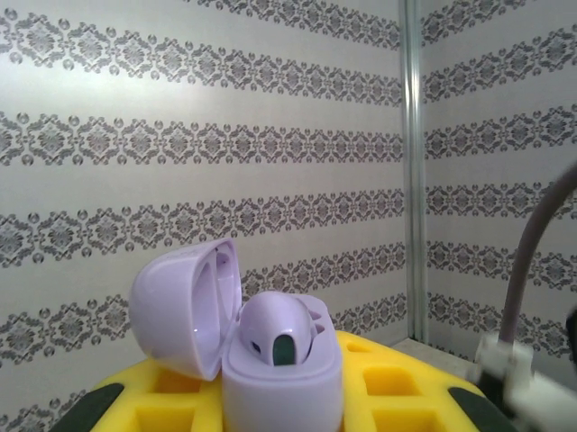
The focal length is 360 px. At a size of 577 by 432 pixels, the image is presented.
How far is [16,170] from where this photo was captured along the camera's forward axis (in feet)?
1.55

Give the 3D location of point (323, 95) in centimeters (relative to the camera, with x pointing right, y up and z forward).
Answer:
(8.6, 26.0, 74.8)

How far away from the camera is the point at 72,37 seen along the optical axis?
0.50 m

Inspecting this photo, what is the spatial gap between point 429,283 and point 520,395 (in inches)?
29.95

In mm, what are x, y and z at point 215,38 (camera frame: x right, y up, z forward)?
(-116, 317, 617)

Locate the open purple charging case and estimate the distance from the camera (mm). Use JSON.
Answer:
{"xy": [279, 373], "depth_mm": 55}

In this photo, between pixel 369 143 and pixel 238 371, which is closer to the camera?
pixel 238 371

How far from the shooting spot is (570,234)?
0.63m

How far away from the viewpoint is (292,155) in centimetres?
71.1

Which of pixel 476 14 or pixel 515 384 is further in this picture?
pixel 476 14

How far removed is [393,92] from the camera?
863mm

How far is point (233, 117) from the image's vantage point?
640 millimetres

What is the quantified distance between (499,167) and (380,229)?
0.921ft

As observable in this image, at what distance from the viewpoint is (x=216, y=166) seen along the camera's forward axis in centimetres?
62.6

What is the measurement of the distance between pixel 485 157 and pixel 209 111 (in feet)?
1.89

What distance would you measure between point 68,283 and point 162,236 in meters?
0.15

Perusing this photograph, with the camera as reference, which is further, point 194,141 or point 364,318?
point 364,318

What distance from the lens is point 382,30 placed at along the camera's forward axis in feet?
2.75

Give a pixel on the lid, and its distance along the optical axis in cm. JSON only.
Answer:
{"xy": [185, 310], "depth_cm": 5.8}
